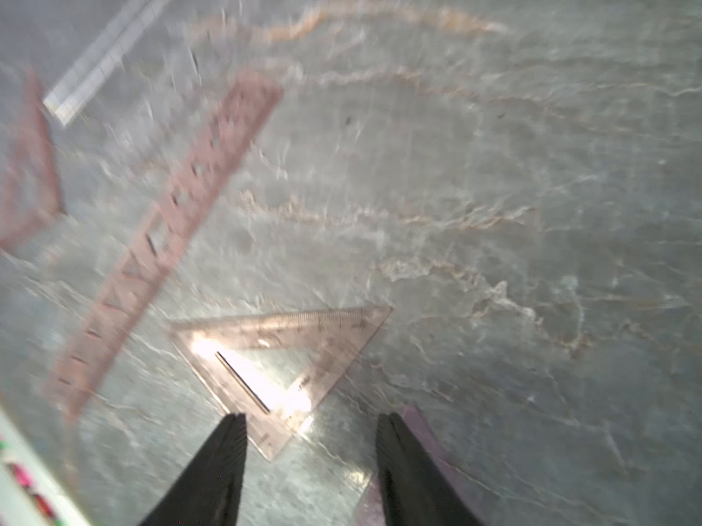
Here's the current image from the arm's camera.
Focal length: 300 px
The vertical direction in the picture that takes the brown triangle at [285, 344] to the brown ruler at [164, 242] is up.
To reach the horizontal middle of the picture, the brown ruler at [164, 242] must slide right.
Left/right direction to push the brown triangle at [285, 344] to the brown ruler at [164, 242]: left.
